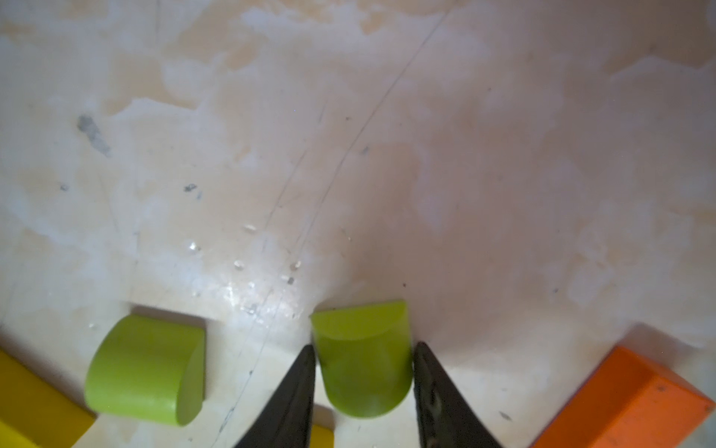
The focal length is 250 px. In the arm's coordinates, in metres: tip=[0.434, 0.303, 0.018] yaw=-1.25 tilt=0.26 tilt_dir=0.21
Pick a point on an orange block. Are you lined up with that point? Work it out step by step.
Orange block: at (635, 406)
Spot straight below the gripper: (359, 365)
Offset right in the image ≈ 0.101 m
Offset up in the image ≈ -0.011 m
Image right, in the arm's axes = (cos(yaw), sin(yaw)) = (cos(-1.25), sin(-1.25)) = (0.315, -0.949)
Image up, in the arm's axes = (-sin(yaw), cos(yaw)) = (0.949, 0.315)
Move = offset right * image right + offset up * image up = 0.101 * (0.315, -0.949) + (-0.011) * (0.949, 0.315) = (0.021, -0.099) m
New position = tip + move = (0.434, 0.303) + (0.021, -0.099) = (0.455, 0.204) m
Length of the move = sqrt(0.021^2 + (-0.099)^2) = 0.101 m
Lined up (within 0.02 m)? 0.101 >= 0.02, so no
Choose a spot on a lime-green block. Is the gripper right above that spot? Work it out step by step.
Lime-green block: at (145, 375)
Spot straight below the gripper: (359, 365)
Offset right in the image ≈ -0.071 m
Offset up in the image ≈ 0.005 m (measured parallel to the ground, though from here the point appears below the landing spot)
Image right, in the arm's axes = (cos(yaw), sin(yaw)) = (cos(-1.25), sin(-1.25)) = (0.315, -0.949)
Image up, in the arm's axes = (-sin(yaw), cos(yaw)) = (0.949, 0.315)
Move = offset right * image right + offset up * image up = -0.071 * (0.315, -0.949) + 0.005 * (0.949, 0.315) = (-0.018, 0.069) m
New position = tip + move = (0.434, 0.303) + (-0.018, 0.069) = (0.416, 0.372) m
Length of the move = sqrt((-0.018)^2 + 0.069^2) = 0.071 m
Lined up (within 0.02 m)? 0.071 >= 0.02, so no
